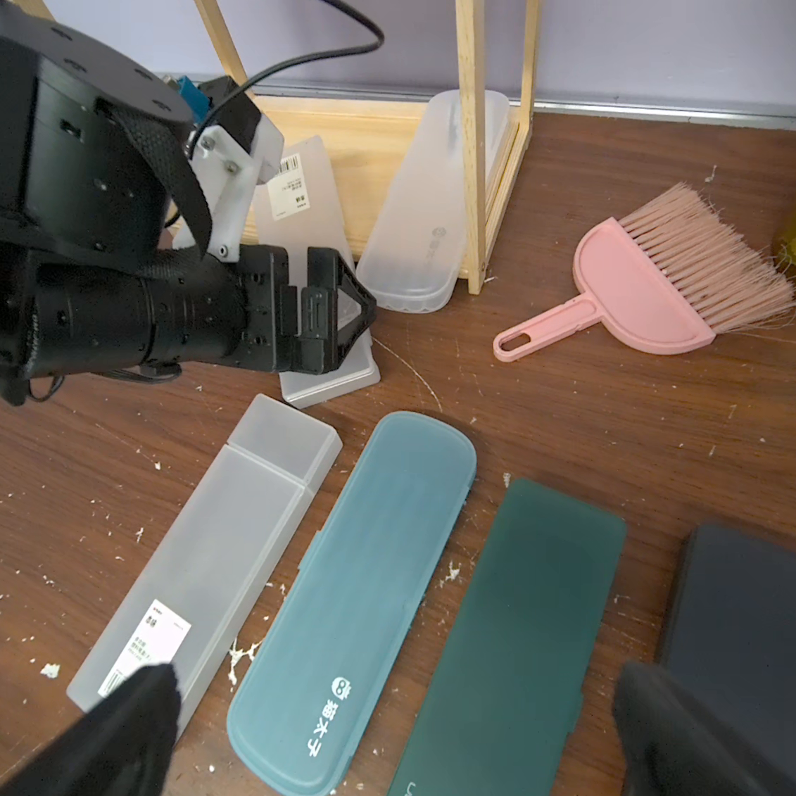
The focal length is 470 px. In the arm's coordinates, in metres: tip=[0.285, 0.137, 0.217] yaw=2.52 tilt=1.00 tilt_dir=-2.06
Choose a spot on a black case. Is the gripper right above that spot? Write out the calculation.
Black case: pixel (747, 649)
Spot straight below the gripper: (446, 709)
Error right in the image: about 0.151 m
Error up in the image: about 0.024 m
Image right, in the arm's axes = (cos(yaw), sin(yaw)) = (cos(2.52), sin(2.52)) = (-0.813, 0.582)
Image up, in the arm's axes = (-sin(yaw), cos(yaw)) = (-0.582, -0.813)
Move = error right * image right + error up * image up = 0.151 * (-0.813, 0.582) + 0.024 * (-0.582, -0.813) = (-0.137, 0.068) m
Goal = tip + move = (0.285, 0.137) + (-0.137, 0.068) = (0.148, 0.205) m
Distance to move = sqrt((-0.137)^2 + 0.068^2) = 0.153 m
Lined up (within 0.02 m)? 0.153 >= 0.02, so no
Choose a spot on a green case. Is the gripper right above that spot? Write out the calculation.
Green case: pixel (499, 714)
Spot straight below the gripper: (446, 709)
Error right in the image: about 0.028 m
Error up in the image: about -0.002 m
Image right, in the arm's axes = (cos(yaw), sin(yaw)) = (cos(2.52), sin(2.52)) = (-0.813, 0.582)
Image up, in the arm's axes = (-sin(yaw), cos(yaw)) = (-0.582, -0.813)
Move = error right * image right + error up * image up = 0.028 * (-0.813, 0.582) + (-0.002) * (-0.582, -0.813) = (-0.022, 0.018) m
Goal = tip + move = (0.285, 0.137) + (-0.022, 0.018) = (0.263, 0.155) m
Distance to move = sqrt((-0.022)^2 + 0.018^2) = 0.028 m
Lined up (within 0.02 m)? 0.028 >= 0.02, so no
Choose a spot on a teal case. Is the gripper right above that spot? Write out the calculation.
Teal case: pixel (307, 696)
Spot straight below the gripper: (446, 709)
Error right in the image: about -0.079 m
Error up in the image: about 0.005 m
Image right, in the arm's axes = (cos(yaw), sin(yaw)) = (cos(2.52), sin(2.52)) = (-0.813, 0.582)
Image up, in the arm's axes = (-sin(yaw), cos(yaw)) = (-0.582, -0.813)
Move = error right * image right + error up * image up = -0.079 * (-0.813, 0.582) + 0.005 * (-0.582, -0.813) = (0.061, -0.050) m
Goal = tip + move = (0.285, 0.137) + (0.061, -0.050) = (0.346, 0.087) m
Distance to move = sqrt(0.061^2 + (-0.050)^2) = 0.079 m
Lined up (within 0.02 m)? 0.079 >= 0.02, so no
